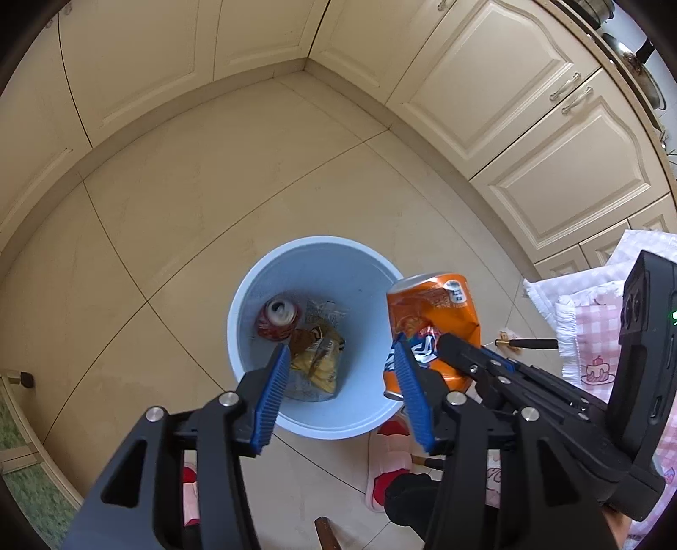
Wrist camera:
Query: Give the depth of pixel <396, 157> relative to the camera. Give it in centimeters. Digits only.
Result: 82.0
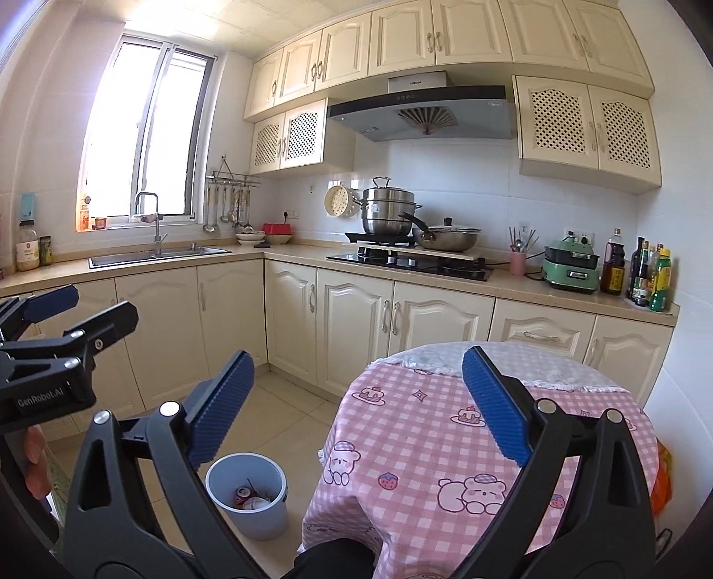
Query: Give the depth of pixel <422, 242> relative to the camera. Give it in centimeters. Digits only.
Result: 120.8
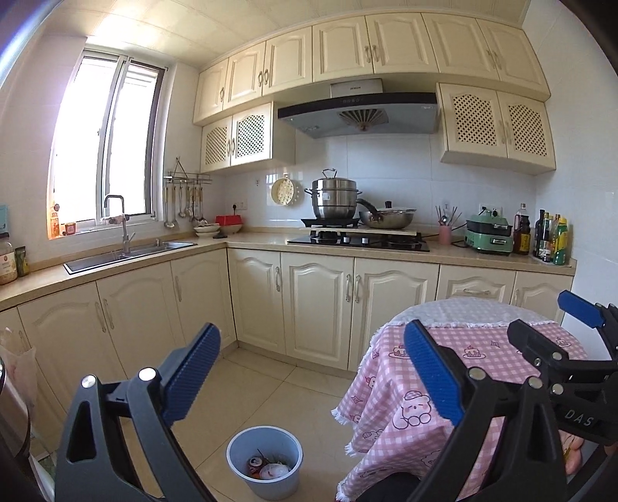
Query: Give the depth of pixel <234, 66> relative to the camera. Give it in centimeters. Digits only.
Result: 135.2
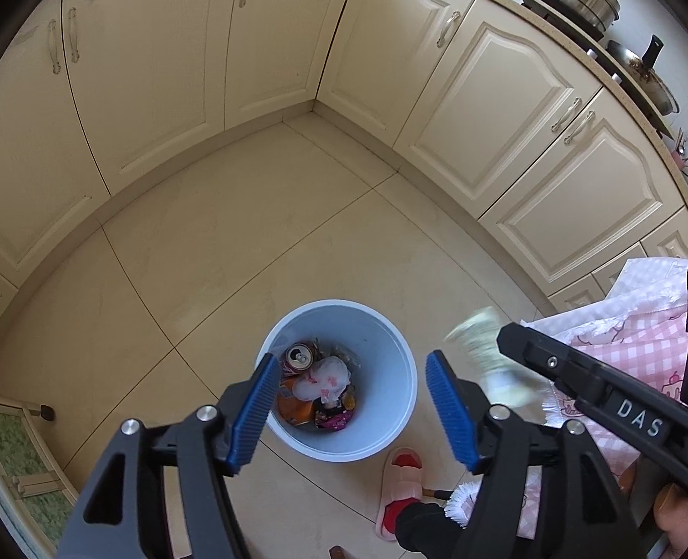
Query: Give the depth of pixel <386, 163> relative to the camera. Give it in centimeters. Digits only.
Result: 103.6
